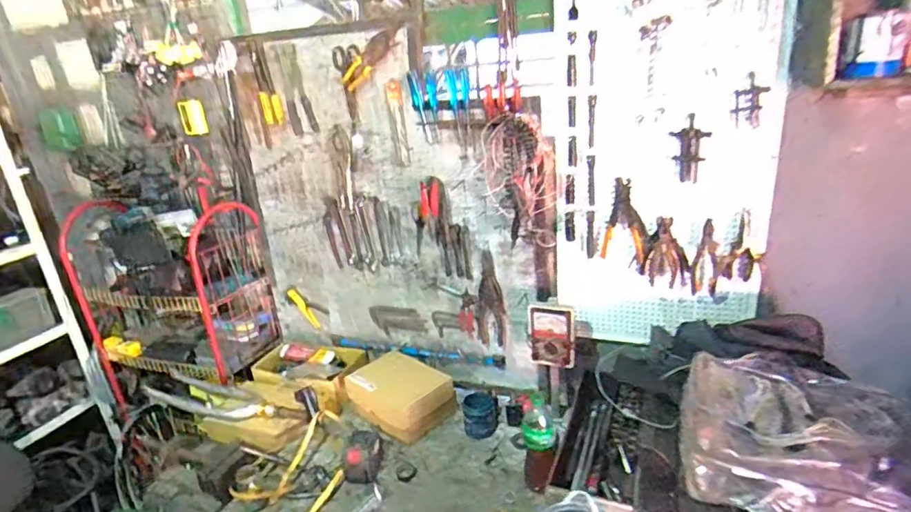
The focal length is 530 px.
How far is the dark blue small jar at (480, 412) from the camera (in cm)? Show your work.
Endpoints: (478, 391), (478, 440)
Real span ~ 14.4 cm
Span in the image = 440 - 391 = 49 px
Depth = focal length * real span / span in the image = 530 * 14.4 / 49 = 155.8 cm
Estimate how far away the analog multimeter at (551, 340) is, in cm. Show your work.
Endpoints: (551, 305), (551, 366)
Real span ~ 16.4 cm
Span in the image = 366 - 305 = 61 px
Depth = focal length * real span / span in the image = 530 * 16.4 / 61 = 142.5 cm
